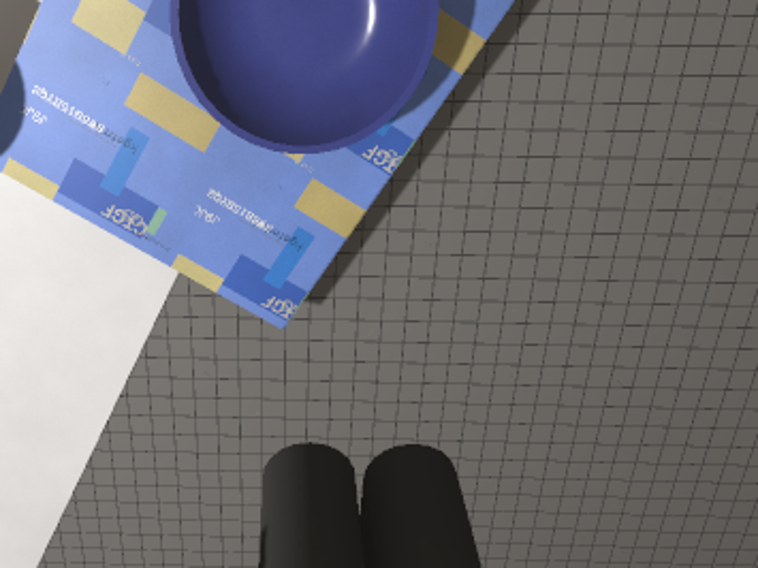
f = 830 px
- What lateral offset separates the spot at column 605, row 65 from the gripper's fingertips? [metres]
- 0.120 m right
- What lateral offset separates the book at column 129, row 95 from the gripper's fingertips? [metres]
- 0.069 m left
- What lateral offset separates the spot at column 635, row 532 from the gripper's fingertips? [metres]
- 0.183 m right
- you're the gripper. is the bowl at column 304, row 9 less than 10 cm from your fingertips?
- No
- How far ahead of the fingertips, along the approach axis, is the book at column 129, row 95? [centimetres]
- Approximately 23.5 cm
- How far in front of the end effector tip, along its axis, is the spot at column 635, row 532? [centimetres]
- Approximately 25.0 cm
